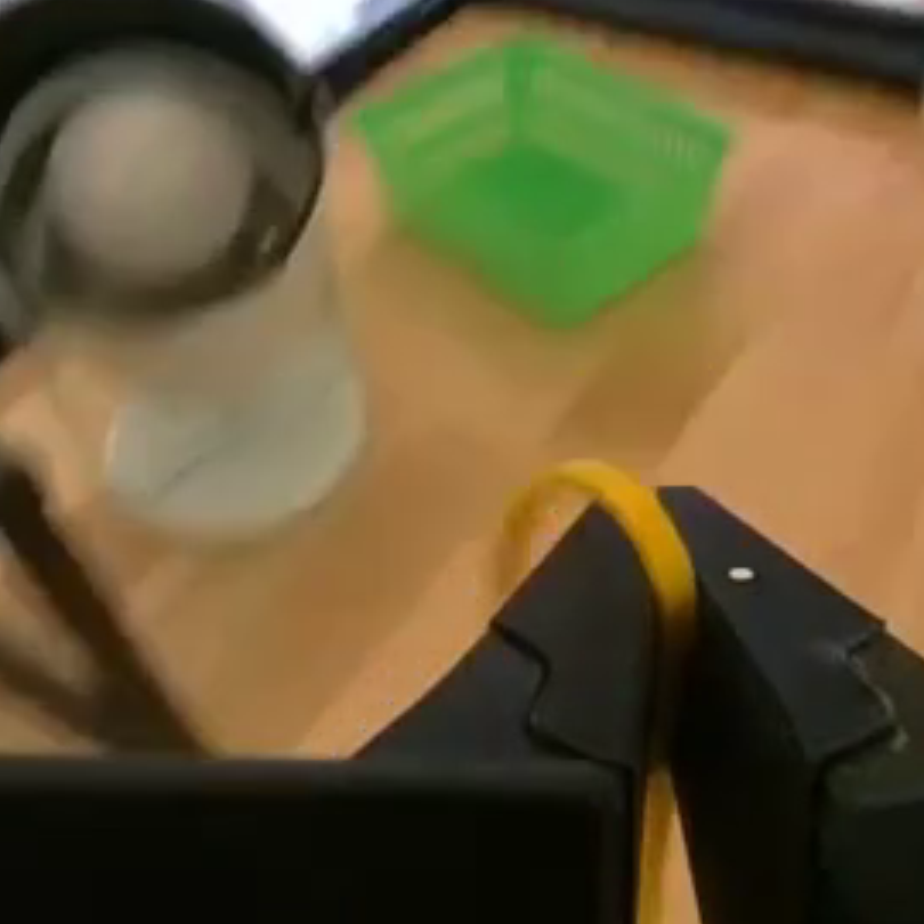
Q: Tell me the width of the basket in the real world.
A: The true width of the basket is 6.2 inches.
